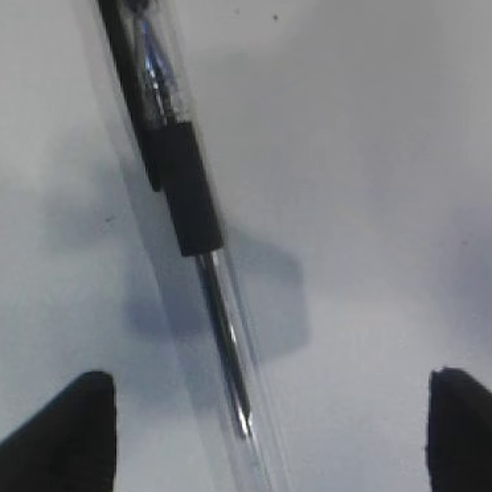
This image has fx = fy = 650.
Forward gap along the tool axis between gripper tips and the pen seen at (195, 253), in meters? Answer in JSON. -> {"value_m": 0.037}
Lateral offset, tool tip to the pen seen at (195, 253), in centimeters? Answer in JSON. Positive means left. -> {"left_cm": 1.8}
